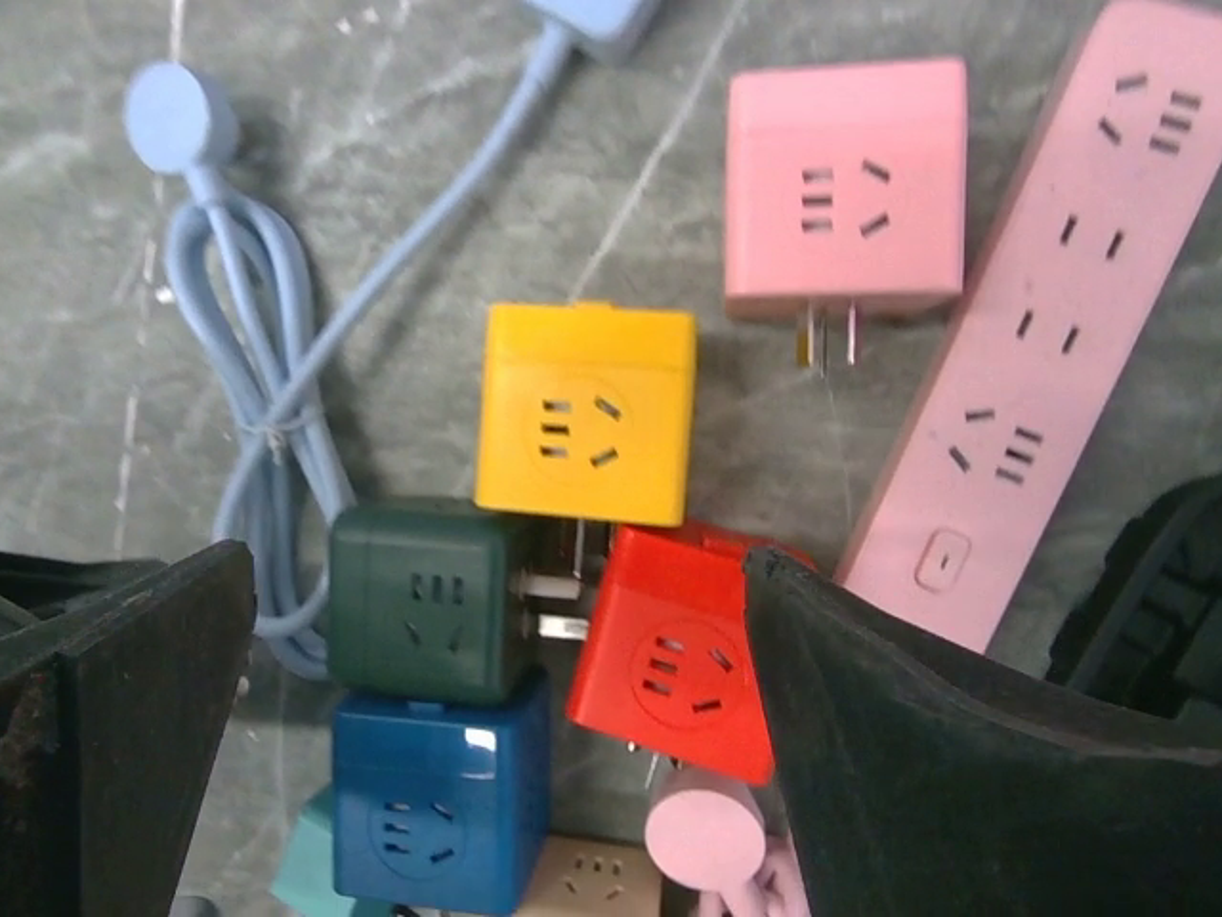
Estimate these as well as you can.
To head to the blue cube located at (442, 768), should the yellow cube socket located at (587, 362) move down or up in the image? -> Down.
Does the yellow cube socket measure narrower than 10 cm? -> Yes.
